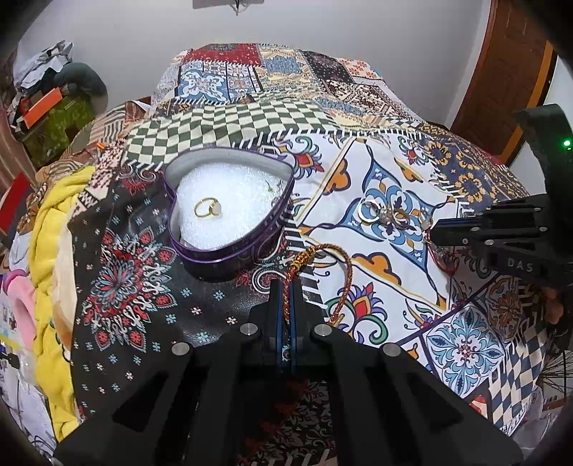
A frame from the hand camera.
Relative to the camera, pixel (303, 368) sits at a depth of 6.2 centimetres.
Comparing how far pixel (342, 253) and pixel (127, 320) are from the camera, the farther is pixel (342, 253).
Straight-line distance, pixel (385, 268) to pixel (342, 253): 3.6 centimetres.
In camera coordinates, pixel (135, 290) has a depth of 11.8 centimetres.
In camera coordinates, pixel (283, 262) has a depth of 15.0 centimetres.
The straight-line distance between pixel (283, 262) and pixel (303, 368) is 9.1 centimetres.
Pixel (127, 320) and pixel (135, 290) are 2.2 centimetres apart.
Pixel (385, 268) sits 15.2 centimetres from the camera.
